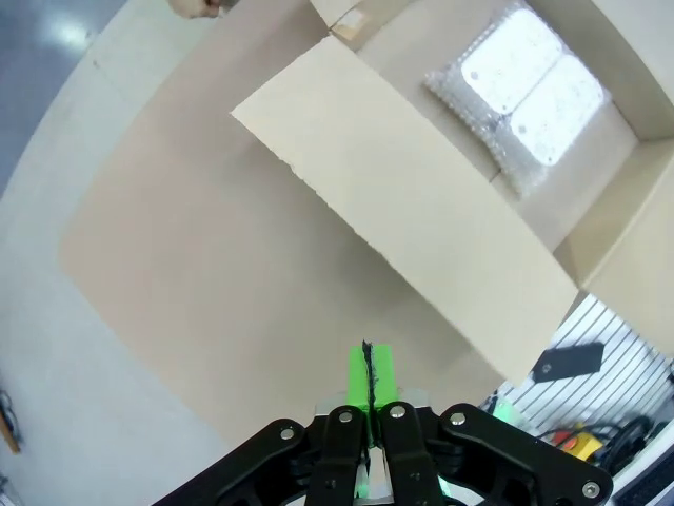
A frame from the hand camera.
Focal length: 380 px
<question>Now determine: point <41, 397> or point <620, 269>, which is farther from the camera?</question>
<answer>point <41, 397></answer>
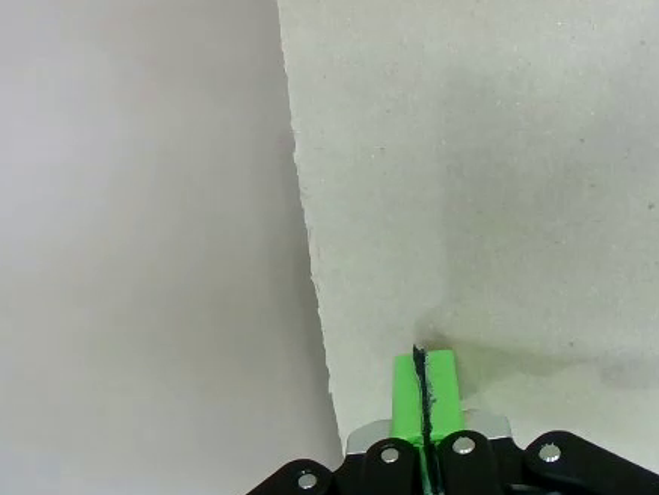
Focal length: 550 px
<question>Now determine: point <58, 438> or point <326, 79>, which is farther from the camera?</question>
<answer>point <58, 438></answer>
